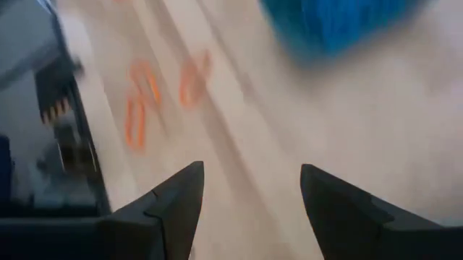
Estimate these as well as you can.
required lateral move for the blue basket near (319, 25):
Right
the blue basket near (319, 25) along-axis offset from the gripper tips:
16.3 centimetres
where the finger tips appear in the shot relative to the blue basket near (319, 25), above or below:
Below
